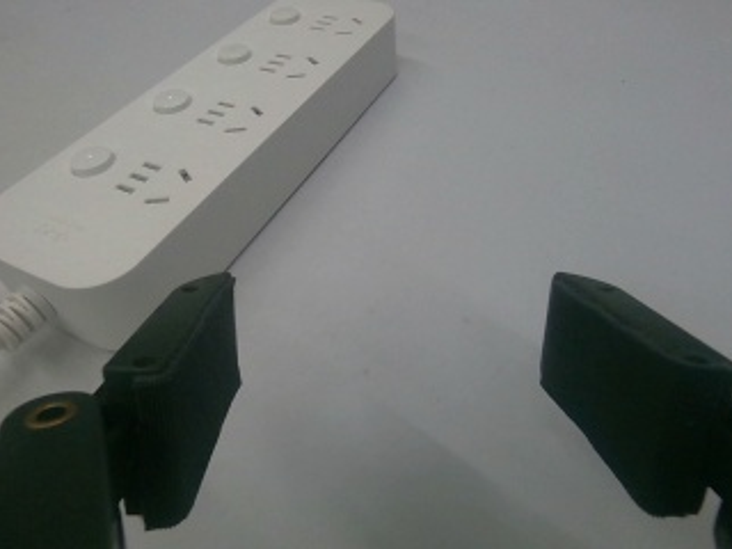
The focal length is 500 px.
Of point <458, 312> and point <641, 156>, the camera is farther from point <641, 156>.
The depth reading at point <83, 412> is 6.0 cm.
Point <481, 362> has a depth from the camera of 14.8 cm.
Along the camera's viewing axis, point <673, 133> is 22.2 cm out.
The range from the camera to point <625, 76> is 25.6 cm.
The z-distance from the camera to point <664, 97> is 24.2 cm.
